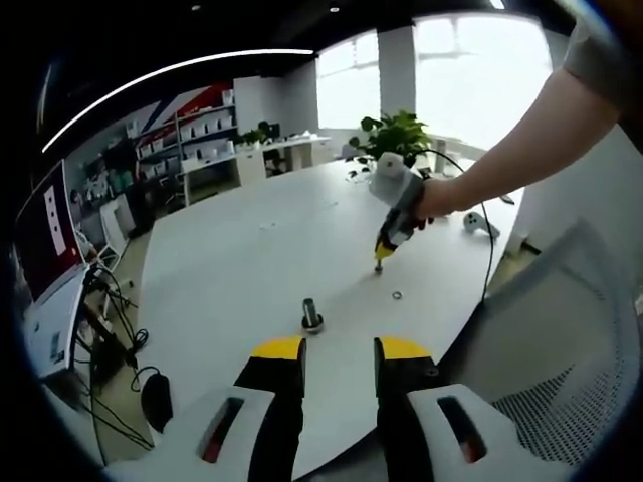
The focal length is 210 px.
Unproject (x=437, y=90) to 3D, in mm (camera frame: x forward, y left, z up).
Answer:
(1837, -1201, 1836)

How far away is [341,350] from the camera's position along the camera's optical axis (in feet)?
0.977

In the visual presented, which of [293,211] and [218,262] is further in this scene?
[293,211]

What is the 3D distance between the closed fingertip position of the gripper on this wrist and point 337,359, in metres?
0.201

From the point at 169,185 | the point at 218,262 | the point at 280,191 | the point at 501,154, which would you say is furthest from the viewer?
the point at 169,185

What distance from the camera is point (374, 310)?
36.1 cm

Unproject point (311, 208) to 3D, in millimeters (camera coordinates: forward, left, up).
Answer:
(747, 87, 130)

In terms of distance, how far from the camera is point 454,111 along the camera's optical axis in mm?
1819

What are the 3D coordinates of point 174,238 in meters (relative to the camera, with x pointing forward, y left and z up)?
(0.642, 0.619, 0.025)

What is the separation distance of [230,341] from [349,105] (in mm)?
3964

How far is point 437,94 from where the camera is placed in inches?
73.39

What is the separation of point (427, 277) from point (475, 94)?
94.65 inches

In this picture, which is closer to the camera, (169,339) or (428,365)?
(428,365)

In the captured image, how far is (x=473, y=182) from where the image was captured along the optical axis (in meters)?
0.238

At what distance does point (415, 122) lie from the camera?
865 mm

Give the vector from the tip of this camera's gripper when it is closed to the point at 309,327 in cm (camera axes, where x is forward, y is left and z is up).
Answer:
(19.7, 4.0, -8.2)

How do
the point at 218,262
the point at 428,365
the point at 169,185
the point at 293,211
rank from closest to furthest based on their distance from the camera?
the point at 428,365 → the point at 218,262 → the point at 293,211 → the point at 169,185

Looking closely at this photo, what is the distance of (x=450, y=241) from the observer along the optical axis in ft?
1.744

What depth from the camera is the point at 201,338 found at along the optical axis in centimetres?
30.6

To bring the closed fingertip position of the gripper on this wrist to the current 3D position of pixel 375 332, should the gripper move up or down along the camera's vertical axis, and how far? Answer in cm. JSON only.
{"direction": "down", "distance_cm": 9.2}

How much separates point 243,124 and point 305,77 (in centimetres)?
201.6

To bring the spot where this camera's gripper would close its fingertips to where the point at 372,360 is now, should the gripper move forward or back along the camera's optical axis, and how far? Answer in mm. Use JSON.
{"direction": "forward", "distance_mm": 156}

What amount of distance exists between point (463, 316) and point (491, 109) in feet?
7.782

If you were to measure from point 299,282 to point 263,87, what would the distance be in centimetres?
610.3

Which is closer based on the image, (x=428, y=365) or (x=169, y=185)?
(x=428, y=365)

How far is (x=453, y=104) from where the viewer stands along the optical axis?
178.2 centimetres

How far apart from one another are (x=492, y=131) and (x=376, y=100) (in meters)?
1.906
